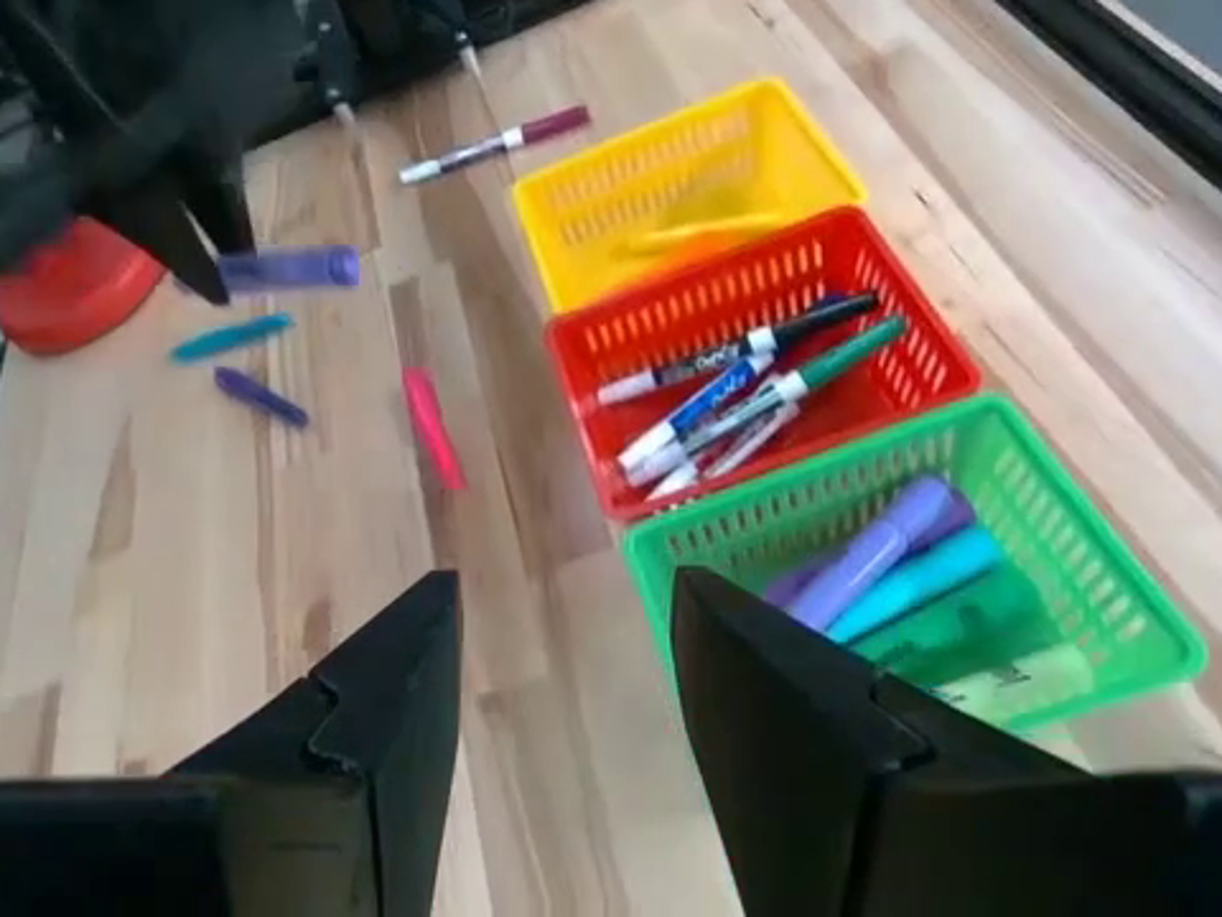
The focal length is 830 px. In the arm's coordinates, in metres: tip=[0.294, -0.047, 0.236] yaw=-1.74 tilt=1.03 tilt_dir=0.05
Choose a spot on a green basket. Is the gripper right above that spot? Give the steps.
Green basket: at (1129, 648)
Going straight down, the gripper lands at: (760, 887)
Offset right in the picture: about 0.130 m
Offset up in the picture: about 0.057 m
Picture right, in the arm's axes = (cos(yaw), sin(yaw)) = (cos(-1.74), sin(-1.74)) = (-0.168, -0.986)
Picture up, in the arm's axes = (-sin(yaw), cos(yaw)) = (0.986, -0.168)
Move = offset right * picture right + offset up * picture up = 0.130 * (-0.168, -0.986) + 0.057 * (0.986, -0.168) = (0.034, -0.138) m
Target = tip + move = (0.294, -0.047) + (0.034, -0.138) = (0.328, -0.185) m
Length of the move = sqrt(0.034^2 + (-0.138)^2) = 0.142 m
Lined up (within 0.02 m)? 0.142 >= 0.02, so no
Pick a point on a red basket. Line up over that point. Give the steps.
Red basket: at (754, 284)
Going straight down, the gripper lands at: (760, 887)
Offset right in the picture: about 0.047 m
Offset up in the picture: about 0.247 m
Picture right, in the arm's axes = (cos(yaw), sin(yaw)) = (cos(-1.74), sin(-1.74)) = (-0.168, -0.986)
Picture up, in the arm's axes = (-sin(yaw), cos(yaw)) = (0.986, -0.168)
Move = offset right * picture right + offset up * picture up = 0.047 * (-0.168, -0.986) + 0.247 * (0.986, -0.168) = (0.236, -0.088) m
Target = tip + move = (0.294, -0.047) + (0.236, -0.088) = (0.530, -0.135) m
Length of the move = sqrt(0.236^2 + (-0.088)^2) = 0.252 m
Already lined up (within 0.02 m)? 0.252 >= 0.02, so no
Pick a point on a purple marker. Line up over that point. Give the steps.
Purple marker: at (879, 546)
Going straight down, the gripper lands at: (760, 887)
Offset right in the picture: about 0.067 m
Offset up in the picture: about 0.107 m
Picture right, in the arm's axes = (cos(yaw), sin(yaw)) = (cos(-1.74), sin(-1.74)) = (-0.168, -0.986)
Picture up, in the arm's axes = (-sin(yaw), cos(yaw)) = (0.986, -0.168)
Move = offset right * picture right + offset up * picture up = 0.067 * (-0.168, -0.986) + 0.107 * (0.986, -0.168) = (0.094, -0.084) m
Target = tip + move = (0.294, -0.047) + (0.094, -0.084) = (0.388, -0.131) m
Length of the move = sqrt(0.094^2 + (-0.084)^2) = 0.126 m
Already lined up (within 0.02 m)? 0.126 >= 0.02, so no
